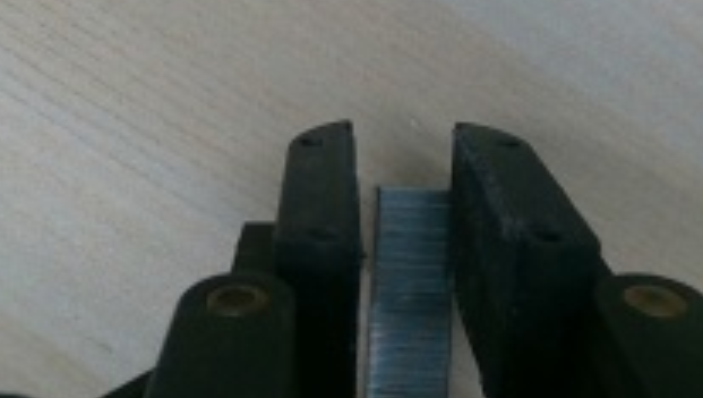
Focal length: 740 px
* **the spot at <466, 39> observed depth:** 121 millimeters
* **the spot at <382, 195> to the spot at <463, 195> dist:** 11 millimeters
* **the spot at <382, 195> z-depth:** 95 millimeters
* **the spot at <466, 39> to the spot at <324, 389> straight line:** 65 millimeters
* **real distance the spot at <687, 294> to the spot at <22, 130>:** 101 millimeters
